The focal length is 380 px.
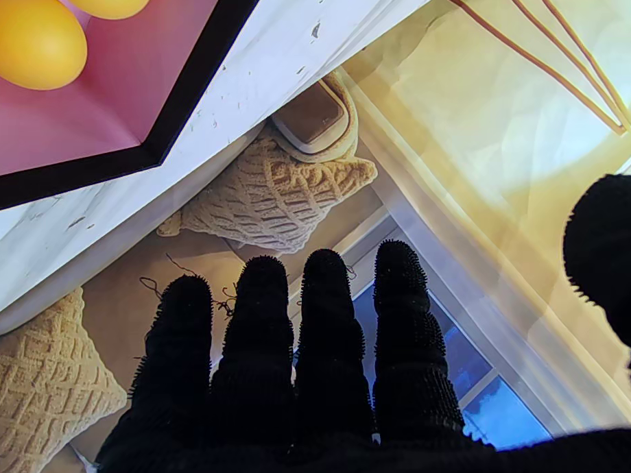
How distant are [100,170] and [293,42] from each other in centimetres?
25.4

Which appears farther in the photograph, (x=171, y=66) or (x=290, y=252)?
(x=290, y=252)

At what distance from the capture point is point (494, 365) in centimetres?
53.3

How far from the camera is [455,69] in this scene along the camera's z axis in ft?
1.952

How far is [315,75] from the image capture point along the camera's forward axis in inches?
18.61

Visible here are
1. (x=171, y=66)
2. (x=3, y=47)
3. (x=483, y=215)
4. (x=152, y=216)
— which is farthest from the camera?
(x=483, y=215)

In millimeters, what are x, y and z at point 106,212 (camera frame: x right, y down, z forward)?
(-215, -25, 390)

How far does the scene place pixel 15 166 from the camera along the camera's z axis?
0.158 meters

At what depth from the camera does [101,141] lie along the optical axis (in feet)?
0.625

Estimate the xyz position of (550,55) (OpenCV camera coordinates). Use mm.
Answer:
(392, -302, 611)

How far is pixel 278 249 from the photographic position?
0.550 m

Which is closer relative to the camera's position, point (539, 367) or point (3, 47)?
point (3, 47)

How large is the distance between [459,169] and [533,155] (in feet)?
0.422

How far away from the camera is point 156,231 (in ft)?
1.798

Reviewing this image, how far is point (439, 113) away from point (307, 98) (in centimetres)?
20.8

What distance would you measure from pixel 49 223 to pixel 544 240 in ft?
2.074

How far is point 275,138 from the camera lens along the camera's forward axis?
57.2 centimetres

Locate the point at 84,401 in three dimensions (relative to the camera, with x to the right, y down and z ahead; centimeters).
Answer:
(-31.9, 22.7, 52.1)

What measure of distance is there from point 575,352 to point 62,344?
0.738 m

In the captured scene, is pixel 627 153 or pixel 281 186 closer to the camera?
pixel 281 186

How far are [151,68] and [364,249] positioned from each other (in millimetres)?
412

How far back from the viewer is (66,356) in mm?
529

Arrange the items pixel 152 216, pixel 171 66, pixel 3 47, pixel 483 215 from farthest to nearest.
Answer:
pixel 483 215, pixel 152 216, pixel 171 66, pixel 3 47
